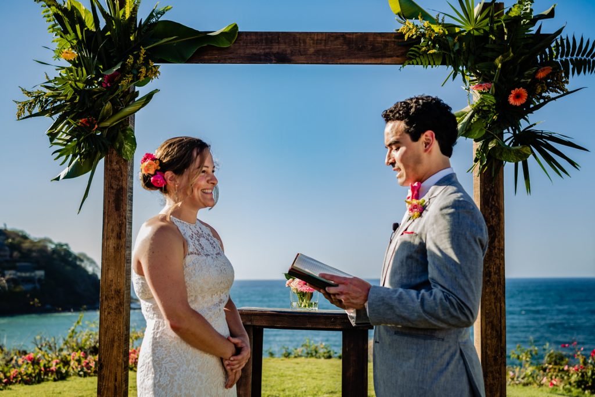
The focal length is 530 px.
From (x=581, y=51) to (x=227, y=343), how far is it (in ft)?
9.32

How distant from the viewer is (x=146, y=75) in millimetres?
3500

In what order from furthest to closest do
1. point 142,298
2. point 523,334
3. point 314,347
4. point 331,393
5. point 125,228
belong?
point 523,334 > point 314,347 > point 331,393 > point 125,228 > point 142,298

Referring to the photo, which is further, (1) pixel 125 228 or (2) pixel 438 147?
(1) pixel 125 228

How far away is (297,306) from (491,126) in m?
1.95

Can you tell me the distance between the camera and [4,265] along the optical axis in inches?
1144

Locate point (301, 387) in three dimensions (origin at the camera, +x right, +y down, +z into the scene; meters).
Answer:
(0.05, 2.14, 6.03)

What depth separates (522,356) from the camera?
7586 millimetres

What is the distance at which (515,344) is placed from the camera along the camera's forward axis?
32.1 metres

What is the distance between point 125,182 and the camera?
11.8 ft

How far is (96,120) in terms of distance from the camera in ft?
11.2

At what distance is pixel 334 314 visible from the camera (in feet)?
12.1

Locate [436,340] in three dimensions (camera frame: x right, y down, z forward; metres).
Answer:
(0.51, 0.53, 1.96)

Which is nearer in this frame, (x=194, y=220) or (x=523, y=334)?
(x=194, y=220)

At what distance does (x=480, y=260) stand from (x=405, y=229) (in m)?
0.37

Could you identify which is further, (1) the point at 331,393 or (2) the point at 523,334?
(2) the point at 523,334

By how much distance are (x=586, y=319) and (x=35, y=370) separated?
40350mm

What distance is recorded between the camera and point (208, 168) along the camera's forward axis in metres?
2.74

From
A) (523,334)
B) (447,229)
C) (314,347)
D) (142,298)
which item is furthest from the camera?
(523,334)

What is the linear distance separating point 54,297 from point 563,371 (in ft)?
104

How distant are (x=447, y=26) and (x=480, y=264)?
2.18 metres

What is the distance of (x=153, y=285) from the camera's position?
2.32 metres

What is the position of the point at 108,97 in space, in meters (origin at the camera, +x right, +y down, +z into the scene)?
(-1.20, -0.64, 3.39)
